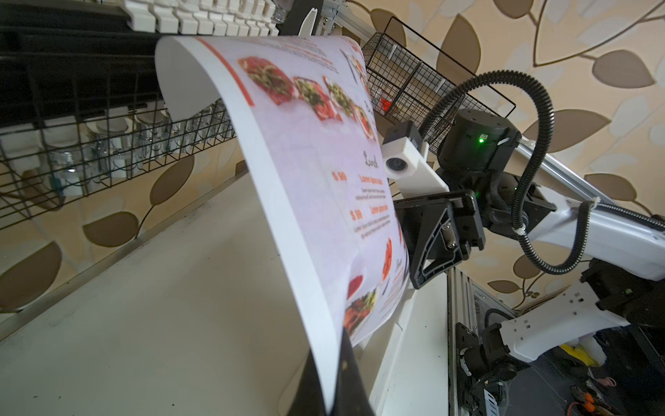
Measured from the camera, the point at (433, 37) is 0.56 m away.
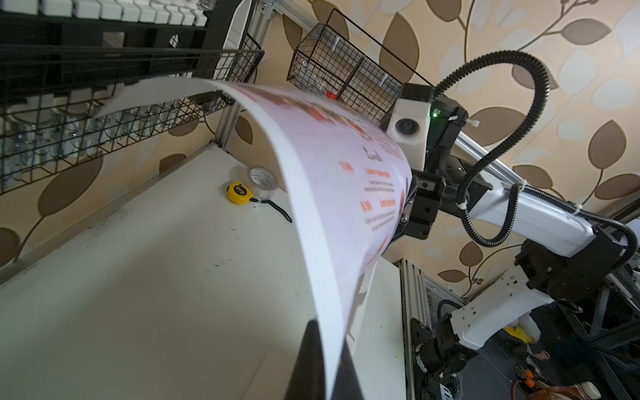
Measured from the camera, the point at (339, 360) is 0.07 m away.
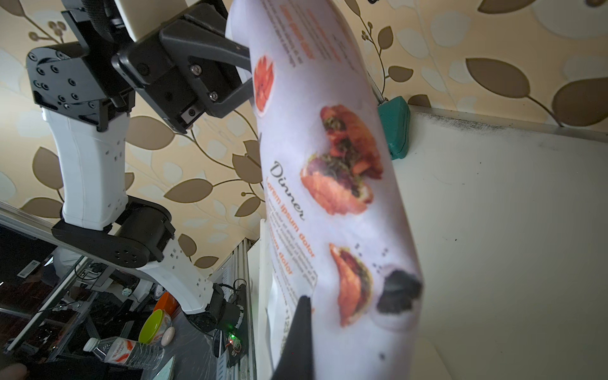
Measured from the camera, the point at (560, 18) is 0.26 m away.
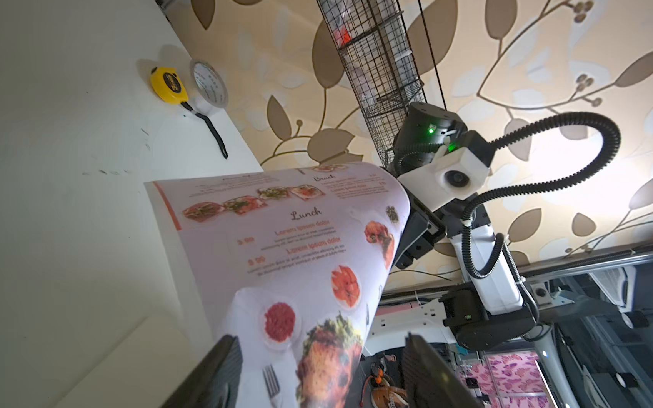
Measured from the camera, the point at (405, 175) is 0.28 m away.
